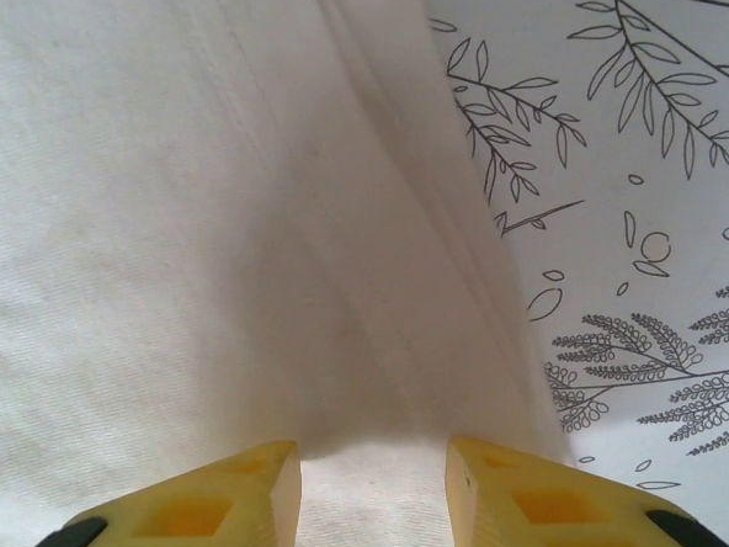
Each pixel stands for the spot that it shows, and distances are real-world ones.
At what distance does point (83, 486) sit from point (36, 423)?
0.018m

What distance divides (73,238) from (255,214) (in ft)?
0.119

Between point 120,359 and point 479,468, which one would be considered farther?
point 120,359

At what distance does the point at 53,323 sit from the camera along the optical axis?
0.097 meters

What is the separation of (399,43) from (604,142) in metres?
0.041

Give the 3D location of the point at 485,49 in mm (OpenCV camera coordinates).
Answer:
(21, -39, 83)

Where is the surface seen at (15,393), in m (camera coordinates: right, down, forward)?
(-0.074, 0.026, 0.101)

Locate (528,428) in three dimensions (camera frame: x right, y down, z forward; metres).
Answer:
(0.034, 0.032, 0.099)

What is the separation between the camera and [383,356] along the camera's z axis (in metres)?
0.097

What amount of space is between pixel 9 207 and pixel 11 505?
0.069m

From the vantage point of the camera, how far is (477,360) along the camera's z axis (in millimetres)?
96

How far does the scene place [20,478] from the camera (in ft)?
0.349

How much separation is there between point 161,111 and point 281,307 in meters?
0.042

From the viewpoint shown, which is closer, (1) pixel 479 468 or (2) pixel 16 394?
(1) pixel 479 468

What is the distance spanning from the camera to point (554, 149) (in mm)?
87

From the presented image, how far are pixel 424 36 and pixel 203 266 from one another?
0.191 ft

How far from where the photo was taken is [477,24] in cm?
8.2

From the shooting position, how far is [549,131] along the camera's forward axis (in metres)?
0.086

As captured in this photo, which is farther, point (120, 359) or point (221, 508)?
point (120, 359)

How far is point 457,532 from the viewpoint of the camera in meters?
0.086

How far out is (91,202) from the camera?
9.1cm
